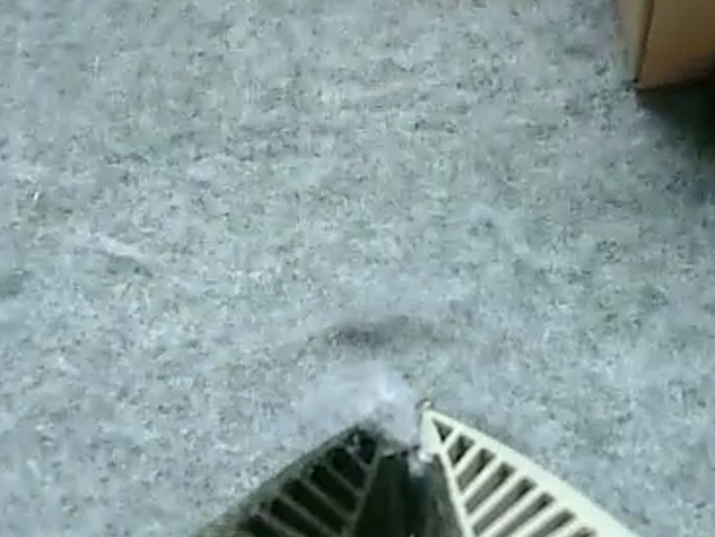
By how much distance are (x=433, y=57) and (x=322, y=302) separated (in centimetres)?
6.3

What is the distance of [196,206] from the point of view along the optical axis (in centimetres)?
19.7

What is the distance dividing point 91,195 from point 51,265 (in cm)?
1.8

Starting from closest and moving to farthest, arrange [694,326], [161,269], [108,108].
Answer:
[694,326] → [161,269] → [108,108]

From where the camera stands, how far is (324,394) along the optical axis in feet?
0.57

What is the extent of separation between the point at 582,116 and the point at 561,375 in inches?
2.28

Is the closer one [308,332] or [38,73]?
[308,332]

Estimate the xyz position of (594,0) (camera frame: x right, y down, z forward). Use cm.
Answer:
(5.3, -6.1, 19.7)

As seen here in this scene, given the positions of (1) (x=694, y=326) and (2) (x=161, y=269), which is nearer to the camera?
(1) (x=694, y=326)

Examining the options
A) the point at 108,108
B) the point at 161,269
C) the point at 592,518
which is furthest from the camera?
the point at 108,108

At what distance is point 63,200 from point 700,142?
139 mm

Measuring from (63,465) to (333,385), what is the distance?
0.06m

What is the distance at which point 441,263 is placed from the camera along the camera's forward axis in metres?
0.18

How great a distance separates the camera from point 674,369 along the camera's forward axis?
0.524 ft

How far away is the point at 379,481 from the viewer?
0.12 metres

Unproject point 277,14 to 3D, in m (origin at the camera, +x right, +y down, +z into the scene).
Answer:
(-0.019, -0.060, 0.214)

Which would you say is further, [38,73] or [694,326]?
[38,73]

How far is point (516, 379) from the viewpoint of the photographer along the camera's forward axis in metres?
0.17

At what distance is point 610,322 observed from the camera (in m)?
0.17

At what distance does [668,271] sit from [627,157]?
27 mm

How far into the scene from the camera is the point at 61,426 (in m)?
0.18

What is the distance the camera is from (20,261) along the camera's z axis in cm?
20.2

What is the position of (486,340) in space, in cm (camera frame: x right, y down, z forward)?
(2.5, 1.4, 17.0)
